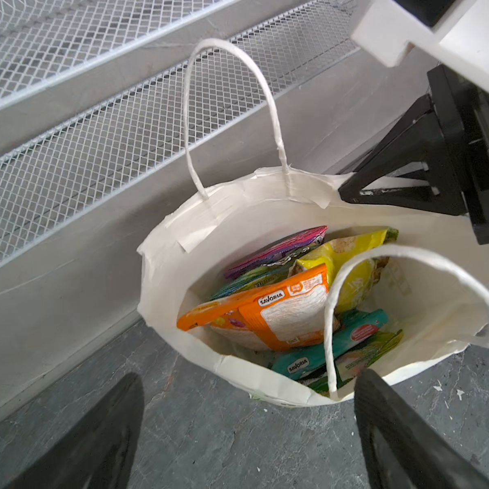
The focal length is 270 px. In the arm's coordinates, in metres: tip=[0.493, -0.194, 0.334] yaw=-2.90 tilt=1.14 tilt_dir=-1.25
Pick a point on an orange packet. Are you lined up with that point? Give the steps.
Orange packet: pixel (265, 313)
Where the gripper would land if lowered vertically: (289, 440)
Gap right in the picture ≈ -0.004 m
Gap up in the picture ≈ 0.070 m
Picture right, in the arm's axes = (cos(yaw), sin(yaw)) = (cos(-2.90), sin(-2.90)) = (-0.971, -0.239)
Picture up, in the arm's axes = (-sin(yaw), cos(yaw)) = (0.239, -0.971)
Move = gap right * picture right + gap up * picture up = -0.004 * (-0.971, -0.239) + 0.070 * (0.239, -0.971) = (0.021, -0.067) m
Target = tip + move = (0.493, -0.194) + (0.021, -0.067) = (0.514, -0.261) m
Length of the move = sqrt(0.021^2 + (-0.067)^2) = 0.070 m
Lined up (within 0.02 m)? 0.070 >= 0.02, so no
